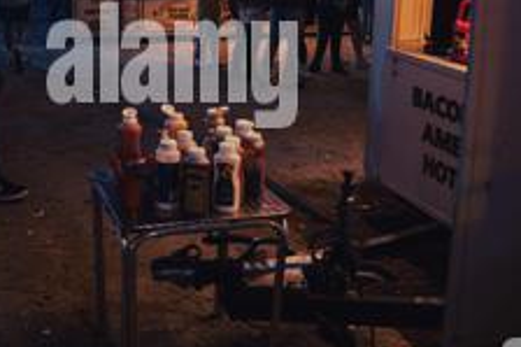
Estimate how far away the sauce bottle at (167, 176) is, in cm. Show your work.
Opposite edges: (165, 130), (165, 213)
Real span: about 38.3 cm
Apparent span = 213 - 130 = 83 px
Focal length: about 750 px
Depth = focal length * real span / apparent span = 750 * 38.3 / 83 = 346.1 cm
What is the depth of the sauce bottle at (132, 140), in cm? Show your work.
Opposite edges: (130, 107), (130, 166)
Real span: about 29.5 cm
Apparent span = 166 - 107 = 59 px
Depth = focal length * real span / apparent span = 750 * 29.5 / 59 = 375.0 cm
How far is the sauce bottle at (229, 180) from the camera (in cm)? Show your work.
Opposite edges: (227, 137), (227, 214)
Real span: about 35.7 cm
Apparent span = 214 - 137 = 77 px
Depth = focal length * real span / apparent span = 750 * 35.7 / 77 = 347.7 cm
